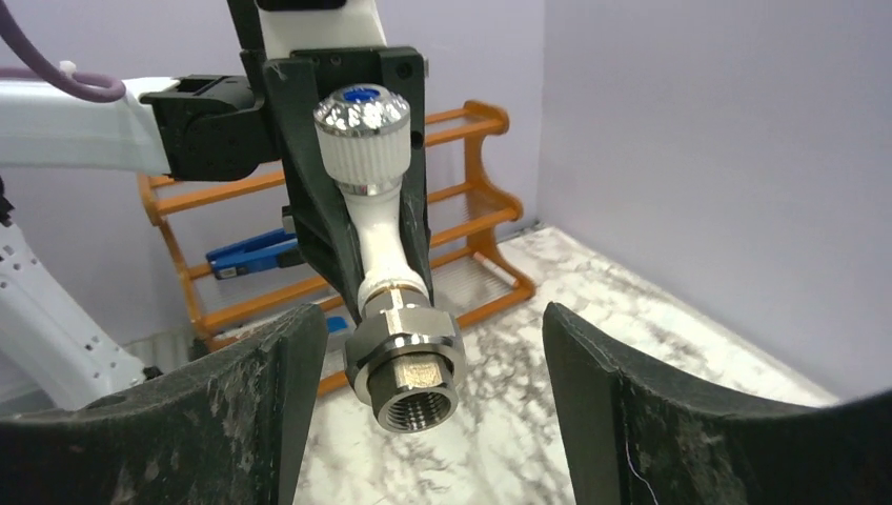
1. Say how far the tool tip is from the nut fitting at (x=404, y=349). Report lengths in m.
Approx. 0.016 m.
